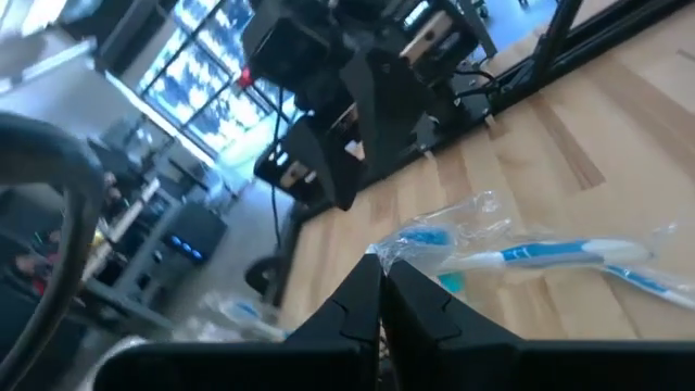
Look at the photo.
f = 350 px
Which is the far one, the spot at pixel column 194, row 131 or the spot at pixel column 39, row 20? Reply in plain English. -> Farther: the spot at pixel column 194, row 131
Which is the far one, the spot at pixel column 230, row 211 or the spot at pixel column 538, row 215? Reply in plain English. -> Farther: the spot at pixel column 230, row 211
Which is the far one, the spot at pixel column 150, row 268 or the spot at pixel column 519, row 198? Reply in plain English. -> Farther: the spot at pixel column 150, row 268
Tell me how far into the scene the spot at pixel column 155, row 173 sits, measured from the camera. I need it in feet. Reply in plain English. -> Close to 12.9 ft.
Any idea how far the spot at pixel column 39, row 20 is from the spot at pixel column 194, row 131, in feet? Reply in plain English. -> It comes to 6.1 ft.
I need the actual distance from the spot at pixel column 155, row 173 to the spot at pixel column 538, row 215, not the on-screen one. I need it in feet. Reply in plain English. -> Roughly 14.0 ft.
